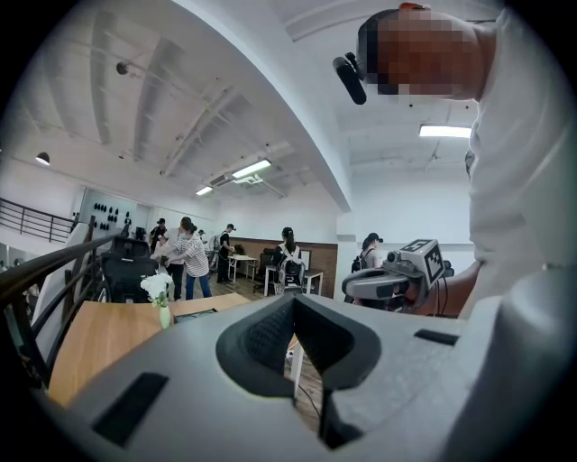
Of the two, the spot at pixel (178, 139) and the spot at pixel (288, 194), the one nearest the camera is the spot at pixel (178, 139).
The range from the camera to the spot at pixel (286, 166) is 3.2 meters.
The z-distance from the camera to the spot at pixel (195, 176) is 4.3 meters.
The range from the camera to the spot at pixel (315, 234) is 3.5 meters.
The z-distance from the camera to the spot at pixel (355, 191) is 3.0 meters.
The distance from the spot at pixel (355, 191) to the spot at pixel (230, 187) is 4.1 meters.
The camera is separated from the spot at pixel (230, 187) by 4.6 meters.
